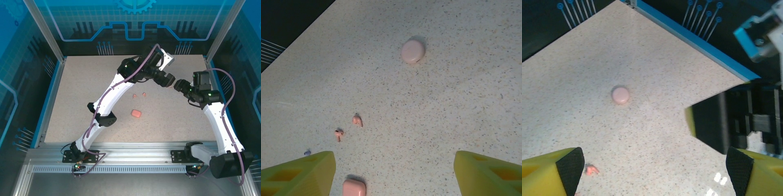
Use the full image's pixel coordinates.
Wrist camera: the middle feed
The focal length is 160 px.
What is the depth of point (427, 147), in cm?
30.1
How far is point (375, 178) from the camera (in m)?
0.346
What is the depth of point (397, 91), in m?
0.347
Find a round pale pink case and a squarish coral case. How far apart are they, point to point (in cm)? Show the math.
Round pale pink case: pixel (413, 51), depth: about 31.8 cm
Squarish coral case: pixel (353, 187), depth: about 34.6 cm
Offset across the image: about 31.5 cm
Depth offset = 34.6 - 31.8 = 2.8 cm
Distance = sqrt(offset across the image^2 + depth offset^2) = sqrt(31.5^2 + 2.8^2) = 31.6 cm
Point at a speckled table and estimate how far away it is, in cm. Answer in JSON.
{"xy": [473, 106], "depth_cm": 27.3}
